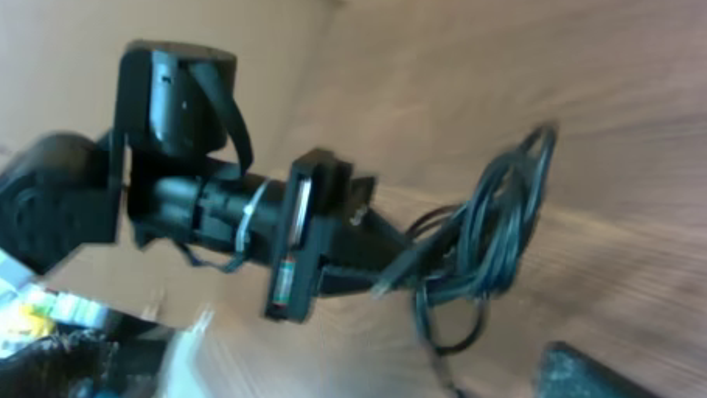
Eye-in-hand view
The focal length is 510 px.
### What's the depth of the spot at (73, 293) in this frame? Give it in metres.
0.914

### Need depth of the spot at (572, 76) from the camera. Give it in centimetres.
49.1

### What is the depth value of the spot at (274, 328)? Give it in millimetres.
750

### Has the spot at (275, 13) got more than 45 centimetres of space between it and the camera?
Yes

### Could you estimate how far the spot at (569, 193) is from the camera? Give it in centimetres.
44.5

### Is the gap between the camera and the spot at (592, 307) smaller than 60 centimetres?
Yes

